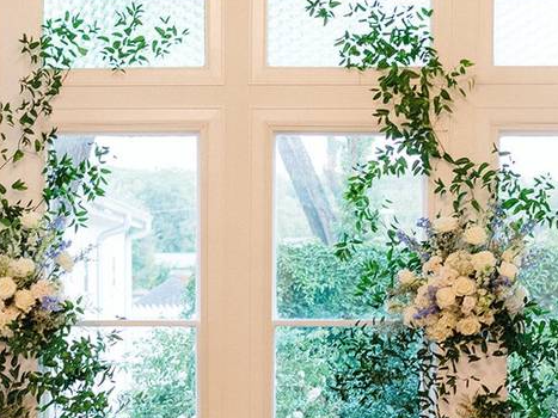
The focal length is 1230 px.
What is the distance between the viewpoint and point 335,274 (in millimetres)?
6445

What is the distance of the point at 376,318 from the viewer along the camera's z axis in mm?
6399

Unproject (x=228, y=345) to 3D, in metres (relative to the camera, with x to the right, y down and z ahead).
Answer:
(-0.26, 0.71, 6.38)

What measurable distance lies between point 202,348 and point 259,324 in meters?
0.32

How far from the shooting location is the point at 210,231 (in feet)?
20.9

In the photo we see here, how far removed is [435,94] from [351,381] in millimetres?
1542

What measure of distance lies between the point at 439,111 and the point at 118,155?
1.68 meters

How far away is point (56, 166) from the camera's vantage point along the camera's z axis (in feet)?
20.9

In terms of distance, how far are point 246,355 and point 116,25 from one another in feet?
6.06

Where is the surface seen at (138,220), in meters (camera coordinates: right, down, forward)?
(-0.74, 0.06, 6.47)

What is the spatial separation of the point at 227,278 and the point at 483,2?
195 cm

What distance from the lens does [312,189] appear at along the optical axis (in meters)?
6.46

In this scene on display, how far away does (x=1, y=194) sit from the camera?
6274 millimetres

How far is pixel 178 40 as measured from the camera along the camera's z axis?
643 cm

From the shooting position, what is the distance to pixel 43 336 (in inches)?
240

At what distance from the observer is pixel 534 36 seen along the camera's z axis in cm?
646

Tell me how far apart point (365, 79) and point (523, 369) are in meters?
1.70

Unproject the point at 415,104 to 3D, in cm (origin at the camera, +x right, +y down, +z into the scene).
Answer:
(69, -53, 627)
